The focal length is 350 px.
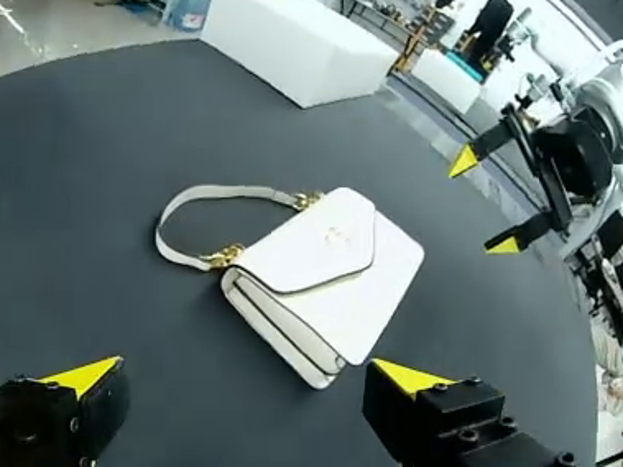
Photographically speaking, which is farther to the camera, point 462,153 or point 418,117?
point 418,117

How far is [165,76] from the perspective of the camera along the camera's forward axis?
0.51 meters

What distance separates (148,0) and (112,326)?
3988mm

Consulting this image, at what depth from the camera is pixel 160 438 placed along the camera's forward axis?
20.5 centimetres

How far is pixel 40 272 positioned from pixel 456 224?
2.207 feet

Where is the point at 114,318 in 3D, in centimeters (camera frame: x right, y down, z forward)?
(-15.8, 6.9, 24.4)

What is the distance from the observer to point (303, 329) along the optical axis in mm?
273

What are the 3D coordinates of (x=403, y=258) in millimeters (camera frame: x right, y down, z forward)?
(105, 28, 384)

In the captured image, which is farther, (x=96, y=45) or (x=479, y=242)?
(x=96, y=45)

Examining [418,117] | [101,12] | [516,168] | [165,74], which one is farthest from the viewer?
[101,12]

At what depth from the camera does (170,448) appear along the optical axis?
0.20 metres

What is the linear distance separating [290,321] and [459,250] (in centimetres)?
43.1

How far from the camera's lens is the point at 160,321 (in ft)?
0.87

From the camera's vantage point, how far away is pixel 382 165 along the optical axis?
0.65m

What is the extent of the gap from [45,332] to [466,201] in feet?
2.69

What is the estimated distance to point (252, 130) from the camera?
0.51 m

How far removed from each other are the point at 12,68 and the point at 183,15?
1.87m

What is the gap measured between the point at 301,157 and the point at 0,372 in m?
0.47

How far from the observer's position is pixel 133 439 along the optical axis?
194 millimetres

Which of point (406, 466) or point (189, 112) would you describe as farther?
point (189, 112)

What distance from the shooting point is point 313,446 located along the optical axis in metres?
0.26

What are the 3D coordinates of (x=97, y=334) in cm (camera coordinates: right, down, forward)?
(-16.6, 8.0, 22.8)

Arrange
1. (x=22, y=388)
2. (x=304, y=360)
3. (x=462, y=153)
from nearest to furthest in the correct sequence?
(x=22, y=388) < (x=304, y=360) < (x=462, y=153)
